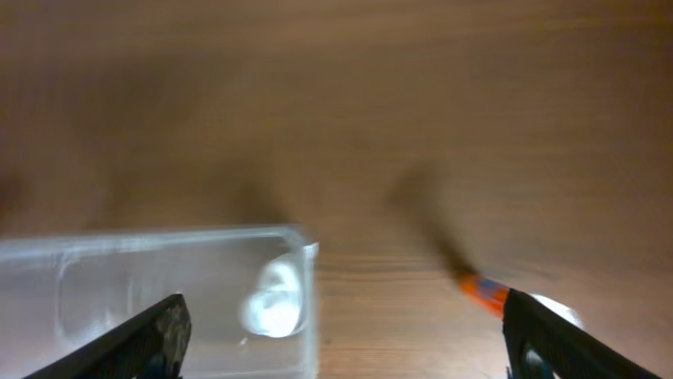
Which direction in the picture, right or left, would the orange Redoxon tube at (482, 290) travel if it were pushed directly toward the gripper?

Left.

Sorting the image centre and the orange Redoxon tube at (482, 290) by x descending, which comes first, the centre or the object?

The object.

